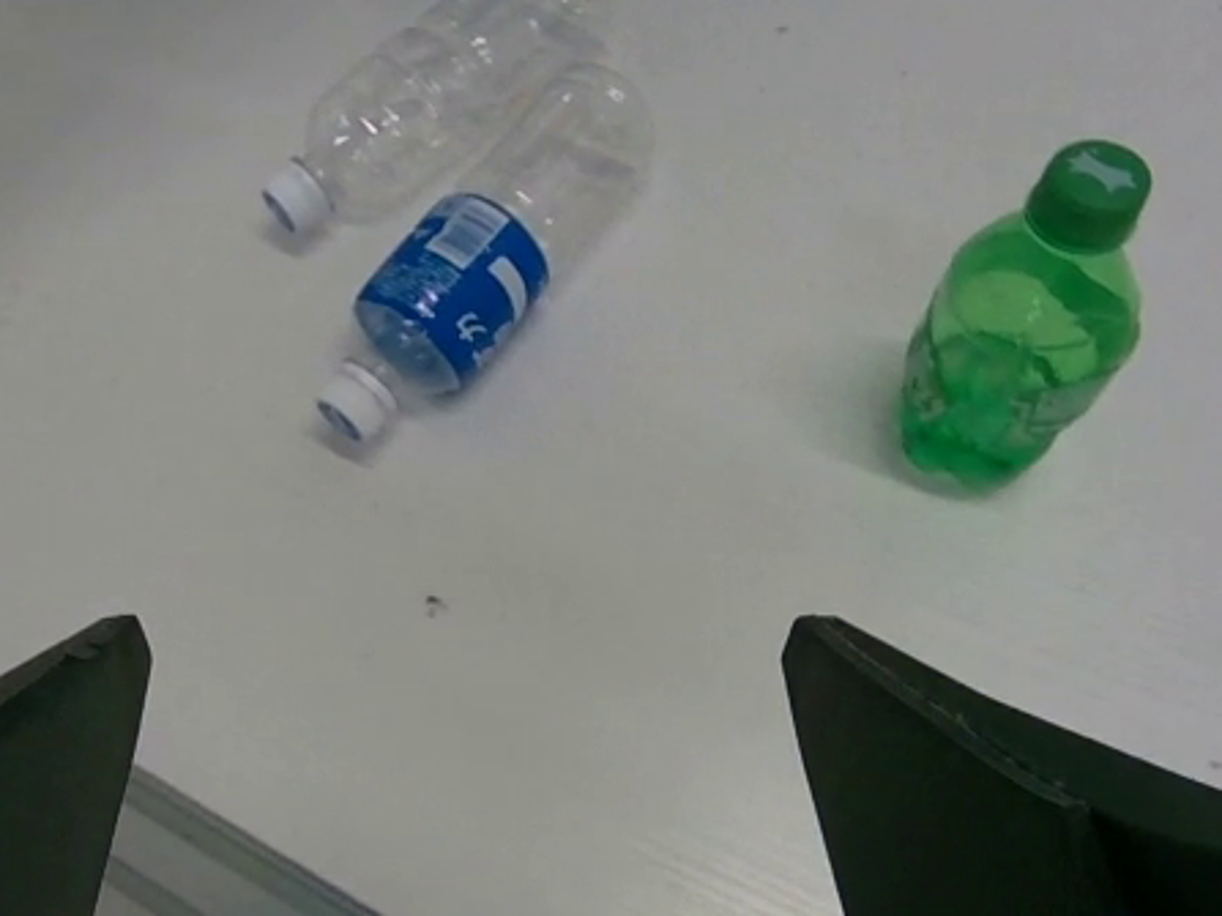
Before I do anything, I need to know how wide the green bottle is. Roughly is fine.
Width-wise, the green bottle comes in at 3 inches.
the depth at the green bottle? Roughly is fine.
The green bottle sits 14 inches from the camera.
